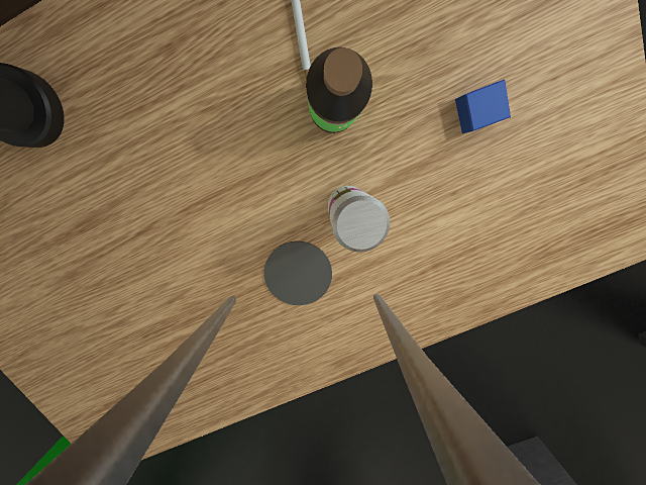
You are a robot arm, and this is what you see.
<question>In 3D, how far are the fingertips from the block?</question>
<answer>The fingertips are 317 mm from the block.</answer>
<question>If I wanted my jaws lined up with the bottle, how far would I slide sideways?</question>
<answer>My estimate is 25 mm to the right.</answer>
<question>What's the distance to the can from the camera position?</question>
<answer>About 244 mm from the camera.</answer>
